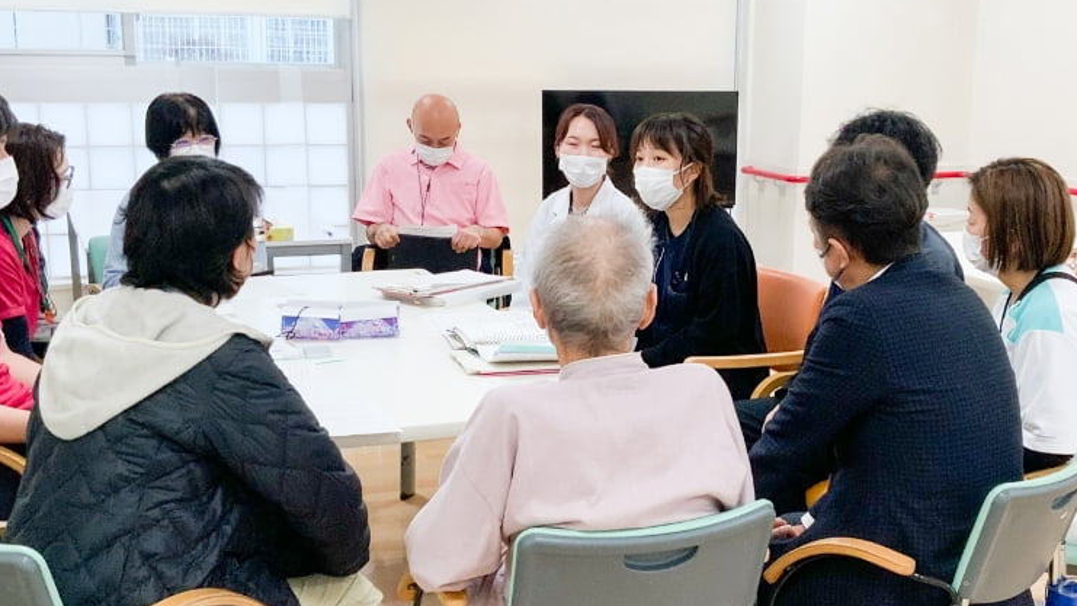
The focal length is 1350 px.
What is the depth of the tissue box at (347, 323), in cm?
349.0
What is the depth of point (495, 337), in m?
3.28
